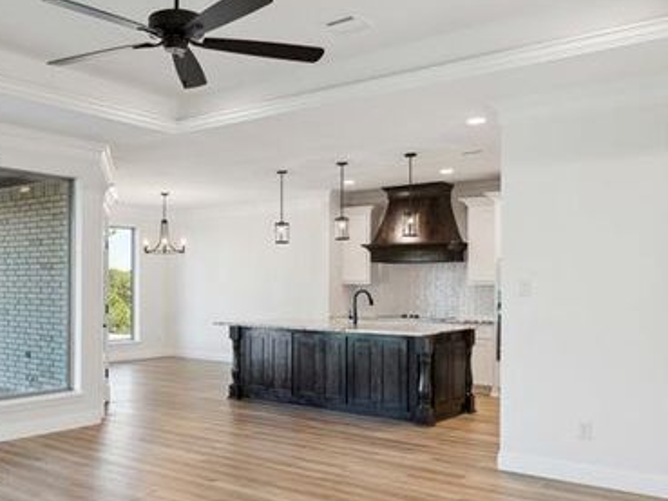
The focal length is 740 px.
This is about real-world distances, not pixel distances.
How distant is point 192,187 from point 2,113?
485 centimetres

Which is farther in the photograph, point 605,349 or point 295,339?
point 295,339

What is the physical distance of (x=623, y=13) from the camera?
4.49 metres

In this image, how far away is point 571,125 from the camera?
542 cm

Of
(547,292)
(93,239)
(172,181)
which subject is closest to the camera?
(547,292)

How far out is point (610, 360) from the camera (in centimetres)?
525

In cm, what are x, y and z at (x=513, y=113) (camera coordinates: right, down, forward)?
(117, -94, 557)

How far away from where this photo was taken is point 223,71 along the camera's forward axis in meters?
5.48

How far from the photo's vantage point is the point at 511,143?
221 inches

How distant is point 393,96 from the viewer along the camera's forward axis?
539cm

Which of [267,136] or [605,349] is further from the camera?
[267,136]

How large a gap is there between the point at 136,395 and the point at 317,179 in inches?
143

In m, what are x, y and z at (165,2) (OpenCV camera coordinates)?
(-0.96, -1.38, 4.10)

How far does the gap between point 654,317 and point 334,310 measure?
20.5 feet

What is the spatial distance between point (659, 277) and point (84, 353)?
14.8 feet

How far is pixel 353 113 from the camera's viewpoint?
5.83 metres

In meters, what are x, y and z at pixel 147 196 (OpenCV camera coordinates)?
(-2.85, -0.82, 10.92)

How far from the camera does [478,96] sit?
546cm

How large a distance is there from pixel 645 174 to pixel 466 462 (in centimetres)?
233

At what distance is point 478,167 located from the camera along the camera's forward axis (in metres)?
8.94

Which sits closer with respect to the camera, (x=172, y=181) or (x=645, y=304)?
(x=645, y=304)

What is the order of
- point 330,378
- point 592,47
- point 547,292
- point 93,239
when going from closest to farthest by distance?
point 592,47, point 547,292, point 93,239, point 330,378

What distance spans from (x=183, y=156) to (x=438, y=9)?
372 cm
